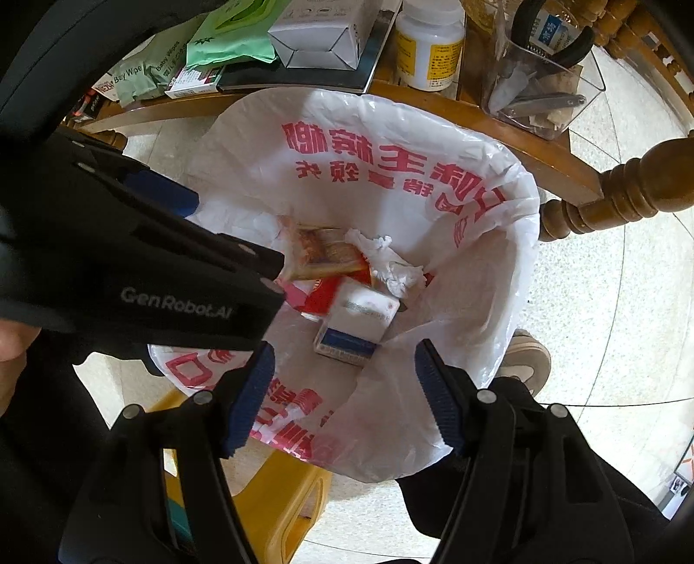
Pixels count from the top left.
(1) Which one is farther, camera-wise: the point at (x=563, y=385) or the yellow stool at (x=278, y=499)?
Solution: That would be the point at (x=563, y=385).
